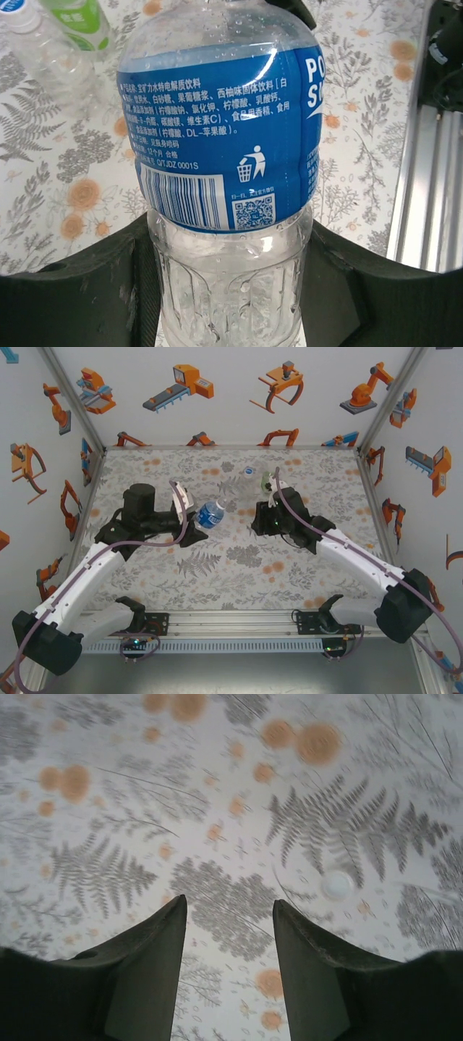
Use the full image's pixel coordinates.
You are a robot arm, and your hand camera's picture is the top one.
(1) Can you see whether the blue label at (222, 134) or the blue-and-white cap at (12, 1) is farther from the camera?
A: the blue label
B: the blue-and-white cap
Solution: B
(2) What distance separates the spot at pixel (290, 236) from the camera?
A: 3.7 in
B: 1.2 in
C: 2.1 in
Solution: A
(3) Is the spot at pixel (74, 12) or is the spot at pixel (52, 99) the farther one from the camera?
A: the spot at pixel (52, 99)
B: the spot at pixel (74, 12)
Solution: A
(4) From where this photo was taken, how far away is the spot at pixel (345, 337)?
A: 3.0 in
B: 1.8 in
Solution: A
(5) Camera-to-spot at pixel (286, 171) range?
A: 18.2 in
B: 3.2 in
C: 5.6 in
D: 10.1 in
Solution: B
